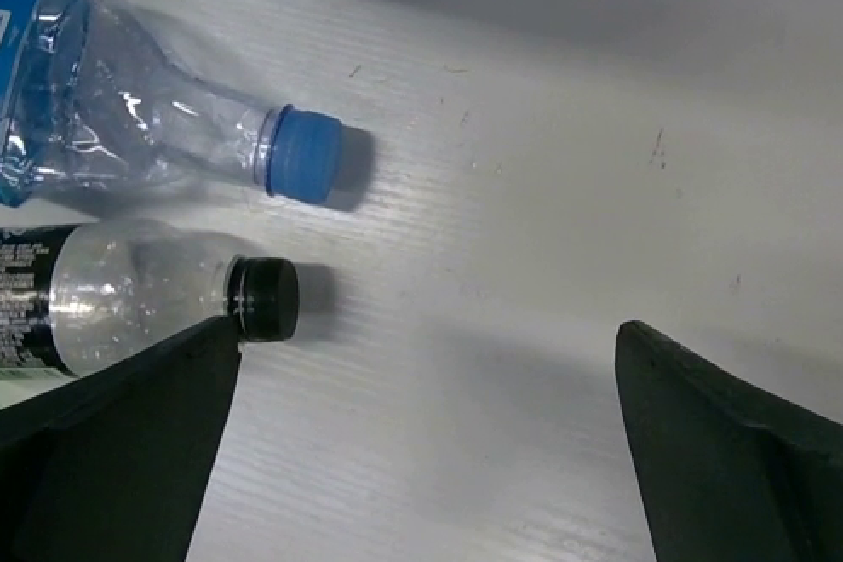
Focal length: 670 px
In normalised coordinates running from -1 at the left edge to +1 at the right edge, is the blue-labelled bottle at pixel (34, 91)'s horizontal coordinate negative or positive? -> negative
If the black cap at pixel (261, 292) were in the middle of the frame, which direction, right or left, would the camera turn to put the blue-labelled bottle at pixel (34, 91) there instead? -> left
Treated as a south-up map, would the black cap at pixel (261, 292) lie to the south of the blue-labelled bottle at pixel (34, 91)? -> no
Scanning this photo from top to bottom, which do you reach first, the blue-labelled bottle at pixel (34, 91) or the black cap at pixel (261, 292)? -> the blue-labelled bottle
